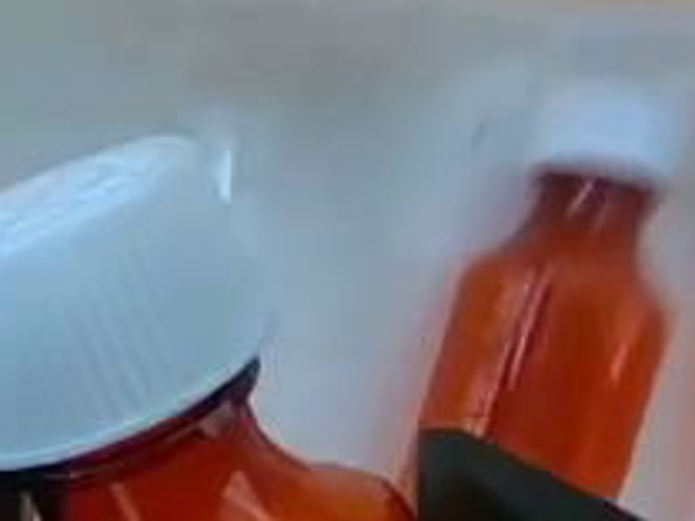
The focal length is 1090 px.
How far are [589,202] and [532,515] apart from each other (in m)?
0.171

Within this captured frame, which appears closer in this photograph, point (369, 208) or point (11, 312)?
point (11, 312)

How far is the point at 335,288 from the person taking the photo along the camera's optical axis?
24.0 cm

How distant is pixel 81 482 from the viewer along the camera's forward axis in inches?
3.44

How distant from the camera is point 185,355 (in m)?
0.087

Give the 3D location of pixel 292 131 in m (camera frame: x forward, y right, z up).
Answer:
(0.234, -0.013, 0.027)

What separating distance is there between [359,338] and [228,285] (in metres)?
0.153

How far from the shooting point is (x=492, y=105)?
0.804ft

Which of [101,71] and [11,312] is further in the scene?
[101,71]

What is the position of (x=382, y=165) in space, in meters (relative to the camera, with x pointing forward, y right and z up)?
(0.240, 0.007, 0.020)

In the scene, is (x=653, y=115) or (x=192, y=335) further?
(x=653, y=115)

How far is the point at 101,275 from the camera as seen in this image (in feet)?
0.278

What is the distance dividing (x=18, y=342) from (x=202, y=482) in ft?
0.064

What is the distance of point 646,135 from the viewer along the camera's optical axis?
0.254 m

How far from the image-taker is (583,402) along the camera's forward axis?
0.236 metres

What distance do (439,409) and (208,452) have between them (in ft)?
0.501

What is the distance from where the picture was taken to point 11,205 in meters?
0.090
